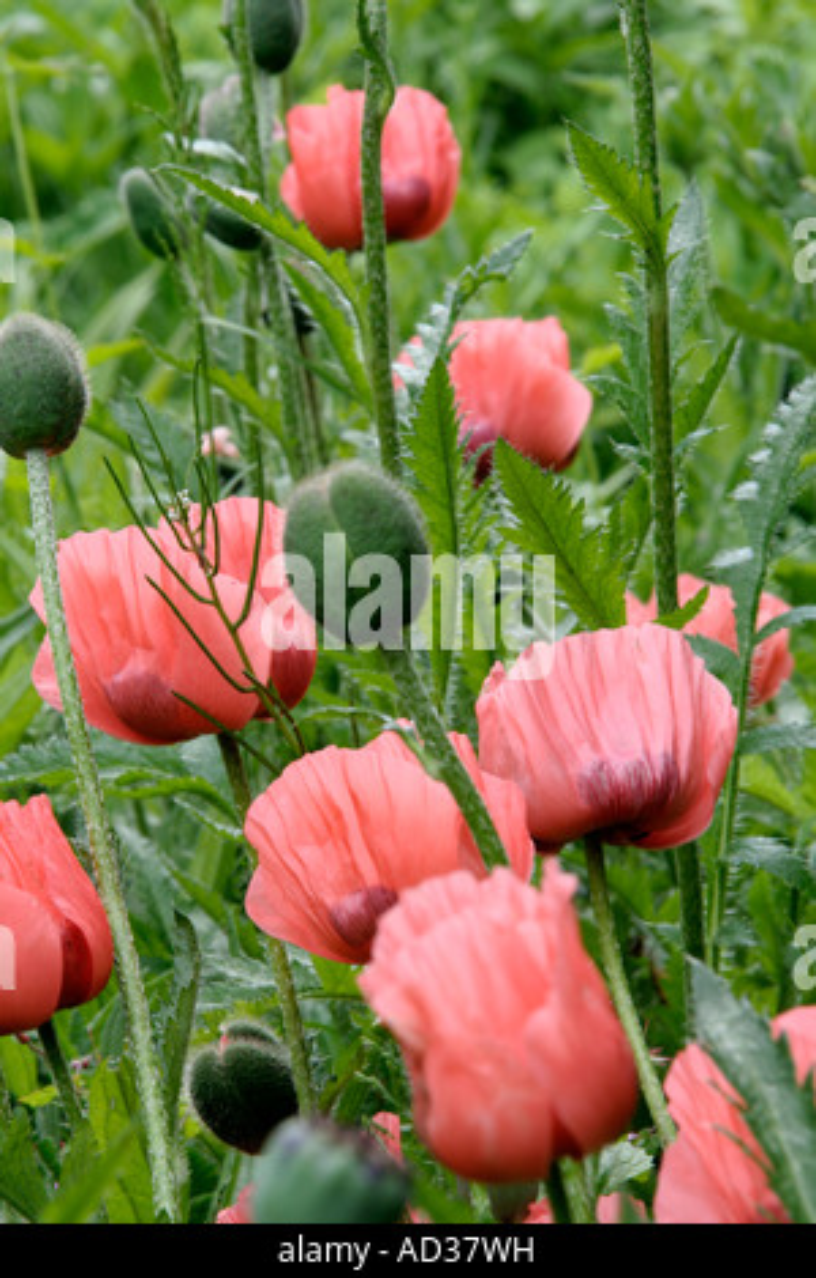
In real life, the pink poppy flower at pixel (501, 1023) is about 0.05 metres long.
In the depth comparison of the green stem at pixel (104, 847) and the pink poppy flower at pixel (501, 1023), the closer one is the pink poppy flower.
